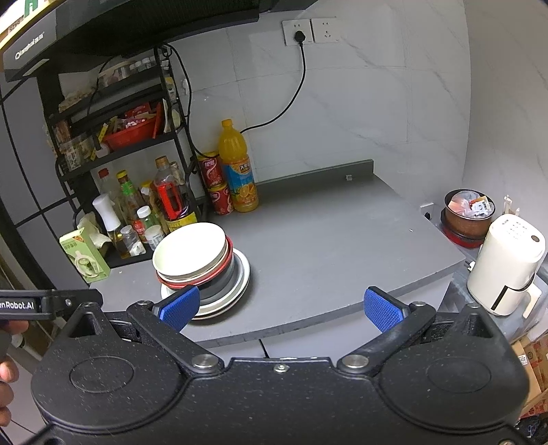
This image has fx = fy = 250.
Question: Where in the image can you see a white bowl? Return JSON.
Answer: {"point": [189, 249]}

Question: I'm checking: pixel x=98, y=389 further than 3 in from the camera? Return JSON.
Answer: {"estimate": false}

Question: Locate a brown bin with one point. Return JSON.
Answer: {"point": [469, 215]}

